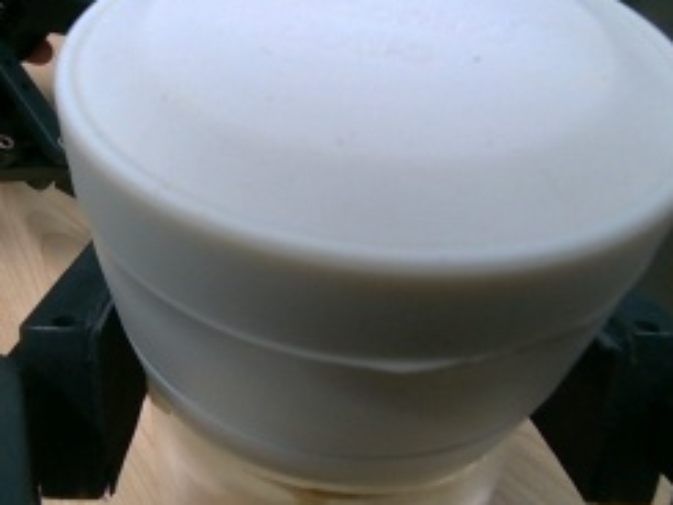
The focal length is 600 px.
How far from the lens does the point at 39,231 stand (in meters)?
0.150

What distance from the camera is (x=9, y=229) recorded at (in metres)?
0.149

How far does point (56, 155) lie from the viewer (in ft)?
0.417

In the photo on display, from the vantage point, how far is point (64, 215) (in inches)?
6.10

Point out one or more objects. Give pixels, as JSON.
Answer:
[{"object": "white lid", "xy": [380, 166]}]
